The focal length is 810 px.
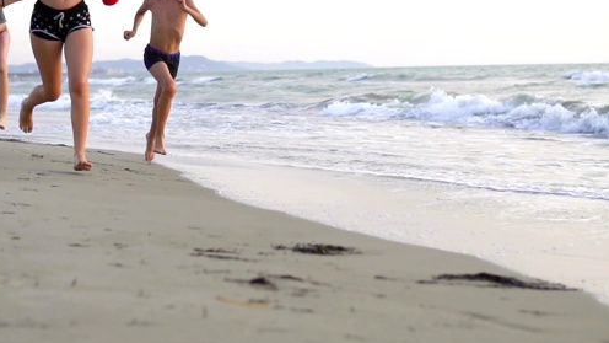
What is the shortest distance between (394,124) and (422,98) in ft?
18.0

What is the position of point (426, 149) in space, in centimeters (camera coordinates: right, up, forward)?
(150, 27, 1002)

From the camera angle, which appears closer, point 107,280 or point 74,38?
point 107,280

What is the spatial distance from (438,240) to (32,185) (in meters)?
2.56

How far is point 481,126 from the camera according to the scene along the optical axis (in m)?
15.7

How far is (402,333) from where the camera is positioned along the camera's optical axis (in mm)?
2205

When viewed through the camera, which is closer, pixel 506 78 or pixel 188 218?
pixel 188 218

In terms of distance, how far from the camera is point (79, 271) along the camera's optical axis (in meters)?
2.60

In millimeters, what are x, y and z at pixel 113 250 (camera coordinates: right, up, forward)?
(-717, -295, 3035)

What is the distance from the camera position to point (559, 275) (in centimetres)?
337

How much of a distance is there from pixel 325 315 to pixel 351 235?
1710mm

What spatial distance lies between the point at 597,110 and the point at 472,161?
26.5 ft

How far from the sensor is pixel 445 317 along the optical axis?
2.42 metres

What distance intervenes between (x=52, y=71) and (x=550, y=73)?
3333 cm

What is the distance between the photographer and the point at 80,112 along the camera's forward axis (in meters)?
5.69

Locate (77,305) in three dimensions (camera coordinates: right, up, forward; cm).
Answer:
(-62, -36, 219)

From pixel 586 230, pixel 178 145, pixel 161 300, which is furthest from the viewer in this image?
pixel 178 145

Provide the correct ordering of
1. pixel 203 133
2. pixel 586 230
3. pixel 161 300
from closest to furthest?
pixel 161 300, pixel 586 230, pixel 203 133

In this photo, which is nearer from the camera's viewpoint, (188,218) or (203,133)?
(188,218)

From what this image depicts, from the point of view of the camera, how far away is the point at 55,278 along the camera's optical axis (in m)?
2.47

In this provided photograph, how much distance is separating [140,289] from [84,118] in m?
3.54

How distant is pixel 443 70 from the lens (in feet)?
145

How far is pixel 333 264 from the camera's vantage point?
3.16 meters
